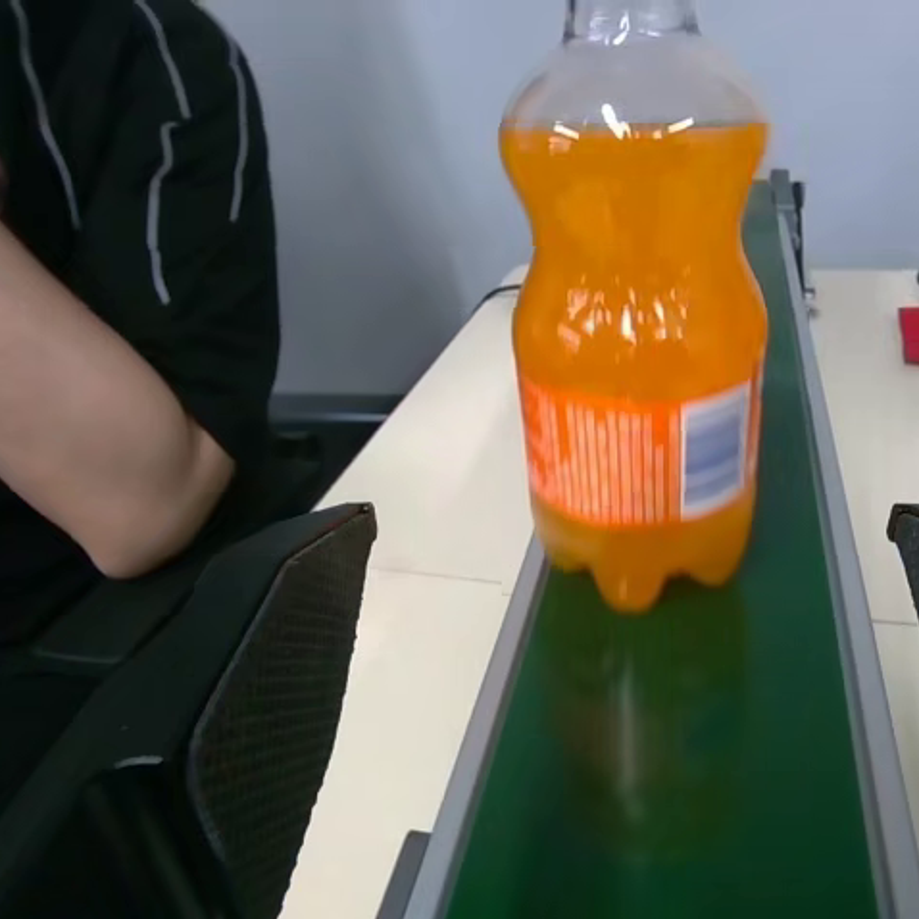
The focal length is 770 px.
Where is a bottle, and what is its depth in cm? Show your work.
Location: (641, 385)
Edges: (518, 305), (764, 305)
Size in pixels = 764 - 518 = 246 px
True size ≈ 5.8 cm
Depth = focal length · true size / size in pixels = 770 · 5.8 / 246 = 18.2 cm
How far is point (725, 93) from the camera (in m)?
0.160
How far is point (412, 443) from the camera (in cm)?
45.5
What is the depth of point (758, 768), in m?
0.153
